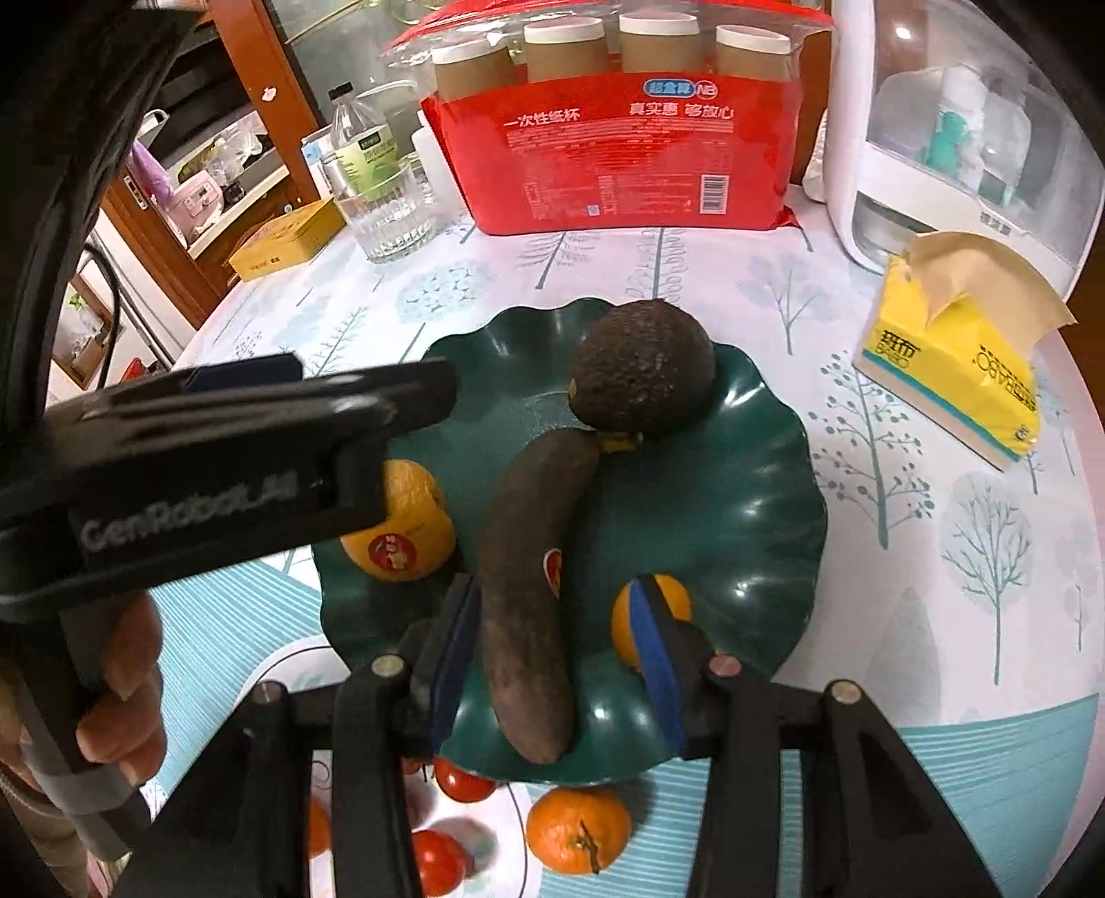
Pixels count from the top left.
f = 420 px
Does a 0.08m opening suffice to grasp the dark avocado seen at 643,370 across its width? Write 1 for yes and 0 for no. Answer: 1
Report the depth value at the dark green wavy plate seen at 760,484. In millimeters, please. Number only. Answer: 175
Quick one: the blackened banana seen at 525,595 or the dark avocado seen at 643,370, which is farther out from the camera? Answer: dark avocado
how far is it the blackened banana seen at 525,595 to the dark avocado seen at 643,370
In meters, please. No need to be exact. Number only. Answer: 0.10
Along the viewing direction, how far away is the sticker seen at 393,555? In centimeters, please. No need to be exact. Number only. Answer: 16
